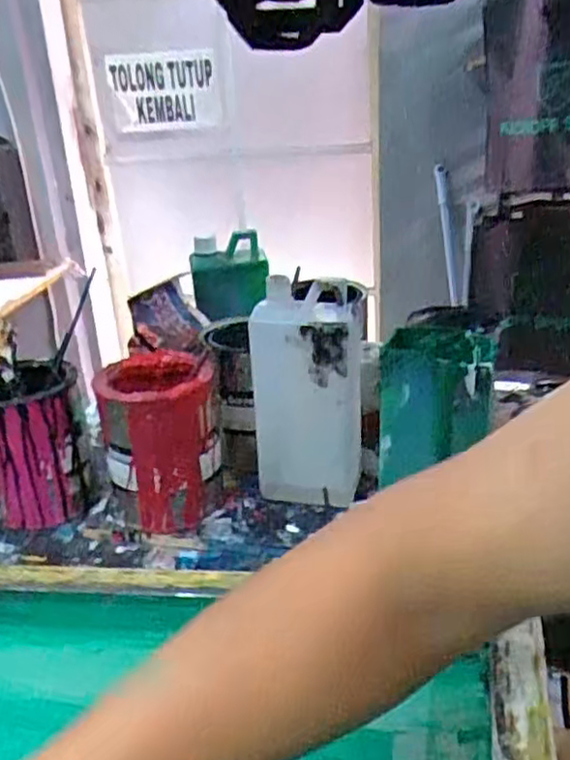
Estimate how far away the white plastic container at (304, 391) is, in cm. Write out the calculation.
Opposite edges: (315, 280), (313, 505)
Physical span ≈ 21.6 cm
Apparent span = √((315 - 313)² + (505 - 280)²) = 225 px
Focal length ≈ 690 px
Depth = focal length · physical span / apparent span = 690 · 21.6 / 225 = 66.2 cm
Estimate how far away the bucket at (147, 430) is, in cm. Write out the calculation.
Opposite edges: (152, 351), (162, 534)
Physical span ≈ 17.9 cm
Apparent span = √((162 - 152)² + (534 - 351)²) = 183 px
Depth = focal length · physical span / apparent span = 690 · 17.9 / 183 = 67.5 cm
